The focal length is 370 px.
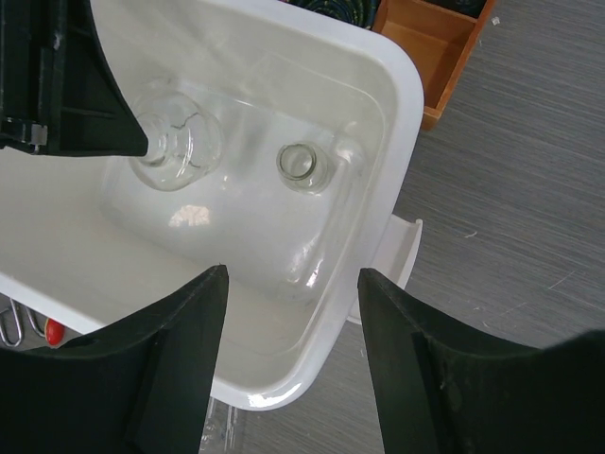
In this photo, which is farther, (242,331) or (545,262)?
(545,262)

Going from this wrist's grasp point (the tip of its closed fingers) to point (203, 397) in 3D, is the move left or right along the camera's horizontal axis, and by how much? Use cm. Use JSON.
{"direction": "left", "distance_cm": 2.7}

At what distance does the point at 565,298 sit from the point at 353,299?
0.876 ft

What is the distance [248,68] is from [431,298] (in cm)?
27.5

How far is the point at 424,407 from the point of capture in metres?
0.07

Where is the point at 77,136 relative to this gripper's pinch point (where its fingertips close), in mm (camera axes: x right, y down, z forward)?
(-119, -70, 52)

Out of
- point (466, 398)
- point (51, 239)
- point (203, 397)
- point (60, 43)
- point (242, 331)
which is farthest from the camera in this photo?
point (51, 239)

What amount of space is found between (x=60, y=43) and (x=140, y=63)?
0.803ft

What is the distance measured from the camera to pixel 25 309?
449 millimetres

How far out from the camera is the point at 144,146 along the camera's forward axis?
252mm

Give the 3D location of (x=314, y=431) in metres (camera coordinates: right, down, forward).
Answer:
(0.018, 0.213, 0.392)

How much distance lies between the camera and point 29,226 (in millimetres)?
339

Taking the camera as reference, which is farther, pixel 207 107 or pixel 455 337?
pixel 207 107

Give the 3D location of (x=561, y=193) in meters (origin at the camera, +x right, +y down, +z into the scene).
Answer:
(0.252, -0.036, 0.351)

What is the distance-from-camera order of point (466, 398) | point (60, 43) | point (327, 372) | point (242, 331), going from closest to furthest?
1. point (466, 398)
2. point (60, 43)
3. point (242, 331)
4. point (327, 372)

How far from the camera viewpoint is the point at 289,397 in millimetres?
213

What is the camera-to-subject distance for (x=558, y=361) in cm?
4.1

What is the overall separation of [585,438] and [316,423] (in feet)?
1.31

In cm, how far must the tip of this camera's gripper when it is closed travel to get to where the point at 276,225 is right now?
24.7

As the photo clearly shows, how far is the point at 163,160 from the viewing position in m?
0.27

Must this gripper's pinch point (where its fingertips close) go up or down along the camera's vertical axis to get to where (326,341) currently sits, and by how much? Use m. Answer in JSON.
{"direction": "down", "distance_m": 0.045}

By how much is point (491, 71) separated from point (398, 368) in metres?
0.37

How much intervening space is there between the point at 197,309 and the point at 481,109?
1.184ft

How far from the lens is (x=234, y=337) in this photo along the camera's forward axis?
0.28 meters

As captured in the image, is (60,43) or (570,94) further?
(570,94)

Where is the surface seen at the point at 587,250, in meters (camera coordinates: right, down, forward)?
(0.274, 0.018, 0.347)

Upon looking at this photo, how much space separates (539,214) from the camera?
35.4 cm
